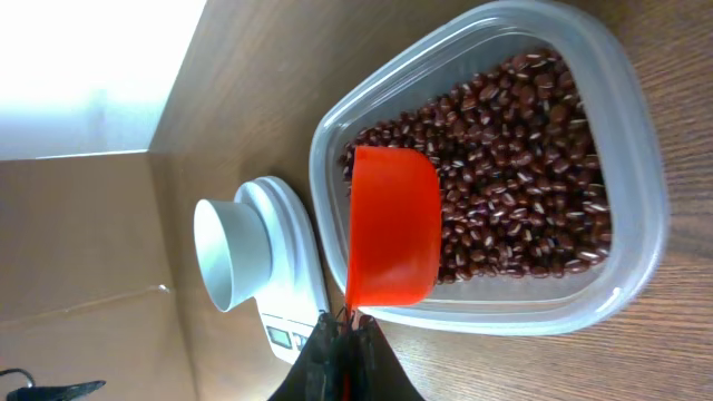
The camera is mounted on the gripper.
How long does the scale measure from end to end?
[a] 22 centimetres
[b] 40 centimetres
[c] 131 centimetres
[d] 72 centimetres
=> a
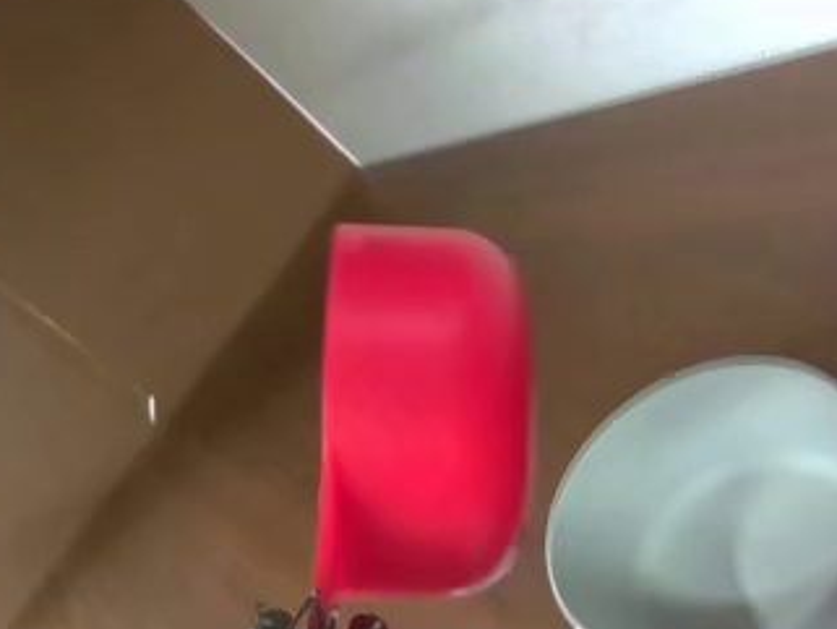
How long does the scoop at (x=426, y=452) measure from end to end? A rough figure will do.
=> 4 centimetres
